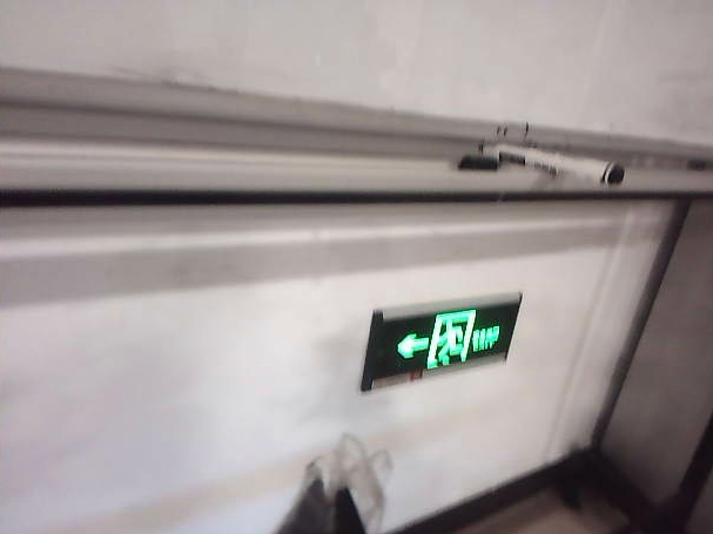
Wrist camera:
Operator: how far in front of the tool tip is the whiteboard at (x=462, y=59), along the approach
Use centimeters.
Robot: approx. 40.5 cm
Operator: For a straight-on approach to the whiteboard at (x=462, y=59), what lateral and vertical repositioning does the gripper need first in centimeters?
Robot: right by 7.4 cm; up by 2.8 cm
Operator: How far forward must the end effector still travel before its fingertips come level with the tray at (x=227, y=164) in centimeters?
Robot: approx. 26.7 cm
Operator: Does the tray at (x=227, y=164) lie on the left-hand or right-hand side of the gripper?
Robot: left
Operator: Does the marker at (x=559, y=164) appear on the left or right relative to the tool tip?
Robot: right
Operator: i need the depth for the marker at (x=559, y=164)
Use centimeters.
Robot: approx. 43.1 cm
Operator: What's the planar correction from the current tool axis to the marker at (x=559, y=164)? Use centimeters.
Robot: right by 15.2 cm; down by 4.6 cm
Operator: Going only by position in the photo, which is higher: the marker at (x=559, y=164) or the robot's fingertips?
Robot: the marker at (x=559, y=164)
